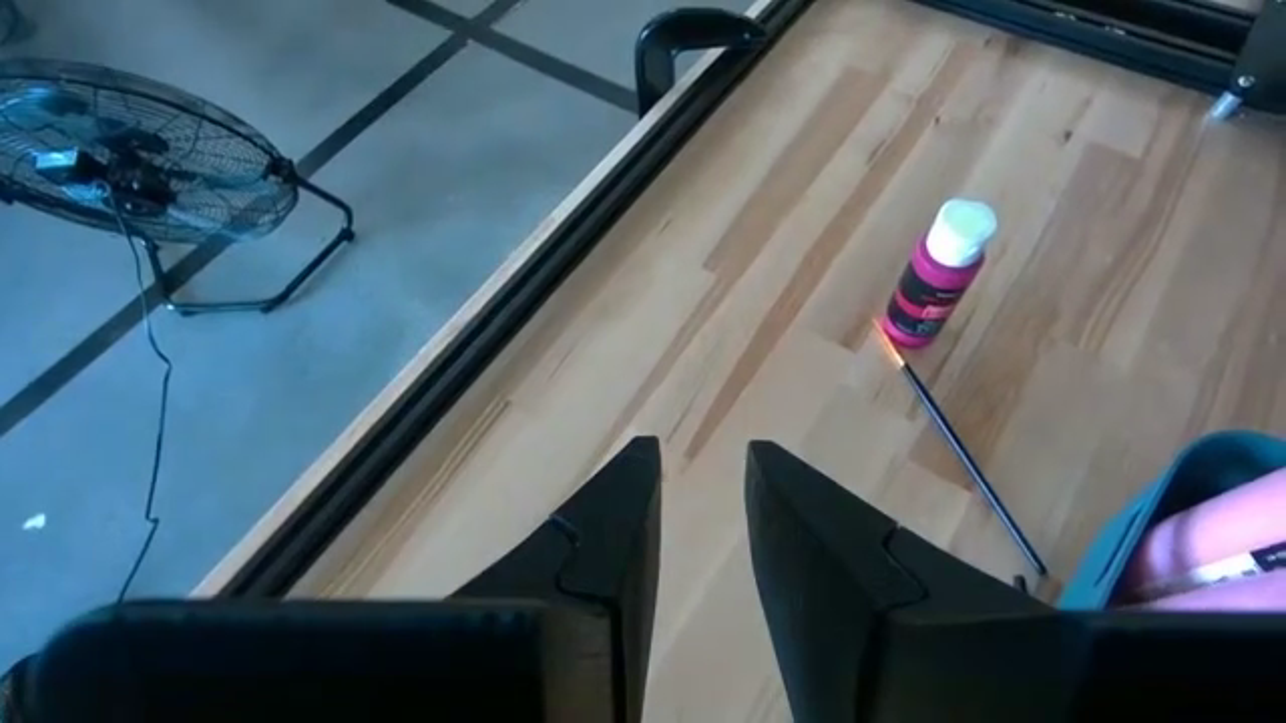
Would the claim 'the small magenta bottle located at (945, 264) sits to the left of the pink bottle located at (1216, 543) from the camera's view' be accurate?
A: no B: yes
B

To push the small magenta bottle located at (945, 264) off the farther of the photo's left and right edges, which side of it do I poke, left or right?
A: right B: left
A

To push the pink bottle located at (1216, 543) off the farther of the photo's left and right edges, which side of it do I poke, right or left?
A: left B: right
B

